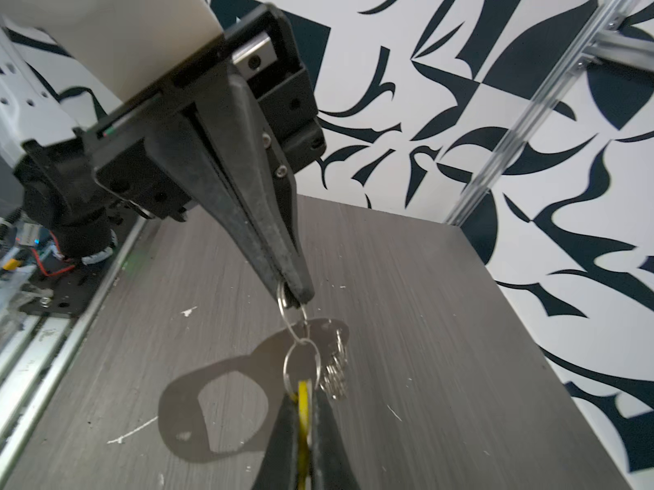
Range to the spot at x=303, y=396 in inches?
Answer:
3.4 inches
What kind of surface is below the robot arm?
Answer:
It is a flat, grey-brown tabletop with a faint wood-like grain.
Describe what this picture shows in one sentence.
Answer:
A dark robot gripper holds linked metal rings above a grey-brown table, with a second gripper at the bottom edge and a black-and-white patterned backdrop behind.
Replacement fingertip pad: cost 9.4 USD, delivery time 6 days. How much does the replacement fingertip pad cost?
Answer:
The replacement fingertip pad costs 9.4 USD.
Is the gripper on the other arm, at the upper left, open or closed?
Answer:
Closed, pinching a metal ring.
